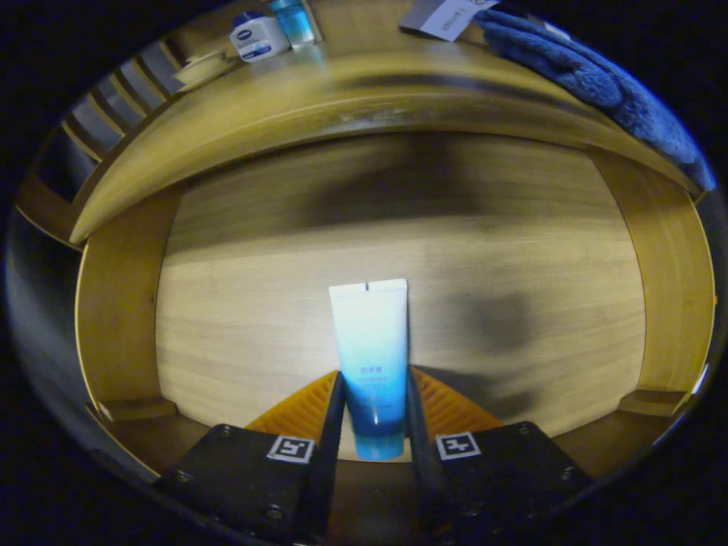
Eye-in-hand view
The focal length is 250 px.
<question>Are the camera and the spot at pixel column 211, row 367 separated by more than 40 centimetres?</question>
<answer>No</answer>
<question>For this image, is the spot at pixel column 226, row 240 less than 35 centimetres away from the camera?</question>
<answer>Yes</answer>
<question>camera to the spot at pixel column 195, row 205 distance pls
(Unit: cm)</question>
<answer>22 centimetres</answer>
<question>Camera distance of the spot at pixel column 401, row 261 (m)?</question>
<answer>0.17 metres</answer>
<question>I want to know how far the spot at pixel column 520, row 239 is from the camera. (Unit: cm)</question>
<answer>17 centimetres</answer>
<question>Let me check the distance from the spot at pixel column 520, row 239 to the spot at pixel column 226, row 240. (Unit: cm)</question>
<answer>25 centimetres</answer>
